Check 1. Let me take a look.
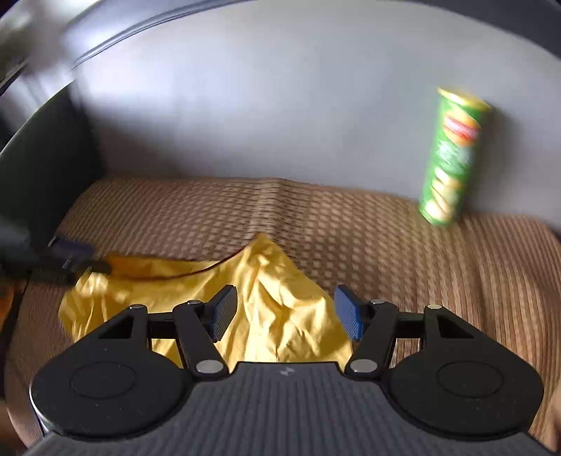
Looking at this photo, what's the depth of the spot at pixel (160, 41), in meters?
0.330 m

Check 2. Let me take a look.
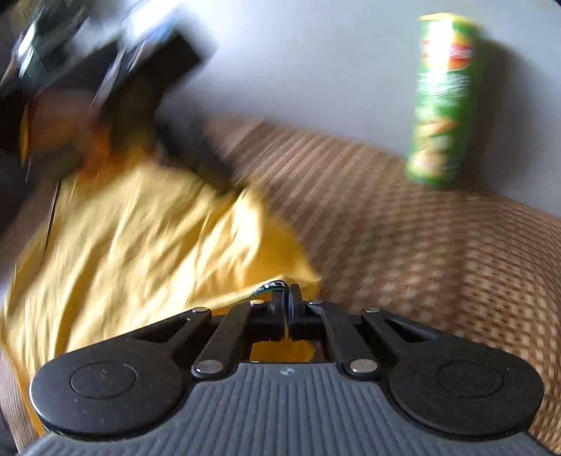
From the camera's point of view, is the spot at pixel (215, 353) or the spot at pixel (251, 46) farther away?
The spot at pixel (251, 46)

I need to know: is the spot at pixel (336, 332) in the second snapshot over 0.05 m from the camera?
Yes

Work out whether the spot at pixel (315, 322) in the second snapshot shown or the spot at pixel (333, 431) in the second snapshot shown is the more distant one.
The spot at pixel (315, 322) in the second snapshot shown

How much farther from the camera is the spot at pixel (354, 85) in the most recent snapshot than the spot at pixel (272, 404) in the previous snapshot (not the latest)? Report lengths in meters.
0.299 m

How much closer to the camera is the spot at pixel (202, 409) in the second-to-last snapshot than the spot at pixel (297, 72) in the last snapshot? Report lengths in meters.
0.336 m

